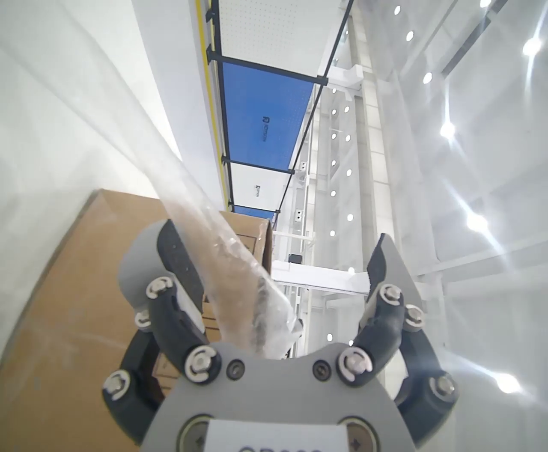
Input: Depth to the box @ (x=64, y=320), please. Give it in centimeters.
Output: 12.8 cm
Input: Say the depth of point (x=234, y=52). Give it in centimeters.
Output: 182.5 cm
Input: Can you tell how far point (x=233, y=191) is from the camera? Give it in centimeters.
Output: 402.2 cm
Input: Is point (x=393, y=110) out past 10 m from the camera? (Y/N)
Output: N
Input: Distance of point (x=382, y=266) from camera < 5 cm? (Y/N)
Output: N
